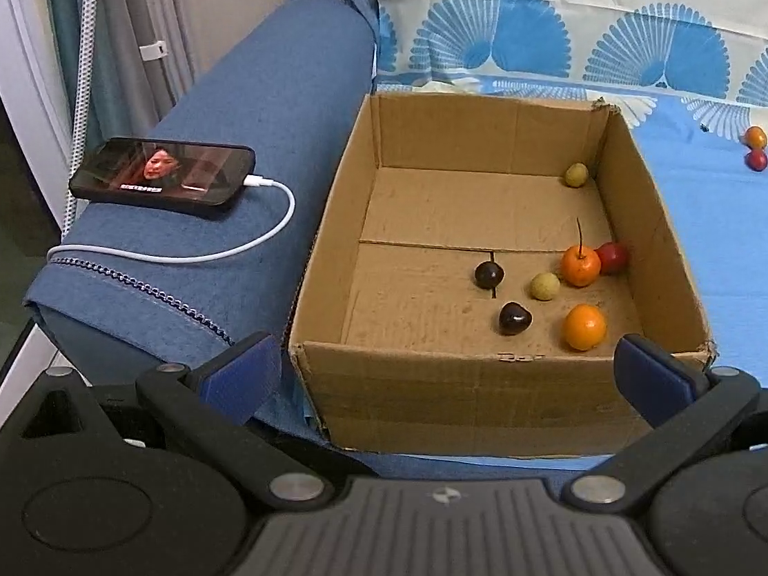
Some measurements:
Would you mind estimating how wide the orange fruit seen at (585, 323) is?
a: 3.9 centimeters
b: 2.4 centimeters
a: 3.9 centimeters

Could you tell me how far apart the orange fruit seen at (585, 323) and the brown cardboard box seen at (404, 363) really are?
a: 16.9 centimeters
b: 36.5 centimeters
a: 16.9 centimeters

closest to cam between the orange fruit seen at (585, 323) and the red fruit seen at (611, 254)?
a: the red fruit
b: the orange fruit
b: the orange fruit

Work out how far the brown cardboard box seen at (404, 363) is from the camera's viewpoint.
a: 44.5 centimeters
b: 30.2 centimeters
b: 30.2 centimeters

